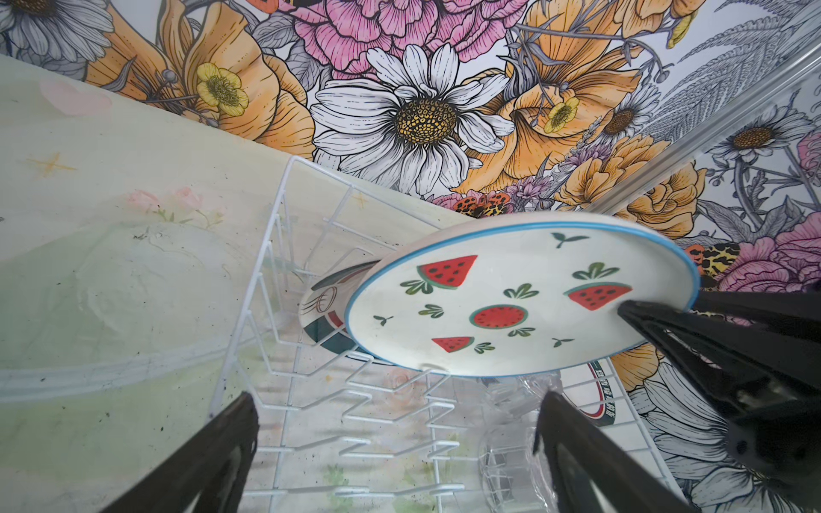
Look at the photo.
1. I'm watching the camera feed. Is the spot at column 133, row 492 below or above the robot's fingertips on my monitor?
below
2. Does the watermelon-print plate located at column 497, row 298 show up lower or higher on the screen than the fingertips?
higher
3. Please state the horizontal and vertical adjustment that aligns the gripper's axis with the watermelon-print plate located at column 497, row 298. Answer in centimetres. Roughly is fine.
6 right; 2 down
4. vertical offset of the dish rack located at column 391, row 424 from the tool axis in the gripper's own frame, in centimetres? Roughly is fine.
20 down
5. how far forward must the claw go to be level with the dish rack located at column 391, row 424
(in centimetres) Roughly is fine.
13
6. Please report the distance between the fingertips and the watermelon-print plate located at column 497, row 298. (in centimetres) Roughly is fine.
11
